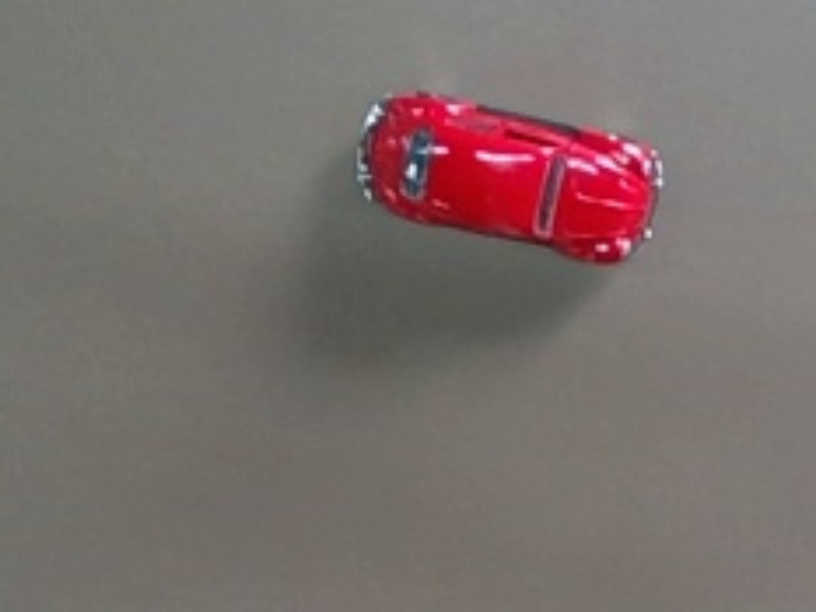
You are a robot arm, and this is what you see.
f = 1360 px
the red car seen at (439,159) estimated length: 11 cm.
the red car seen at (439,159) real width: 4 cm.
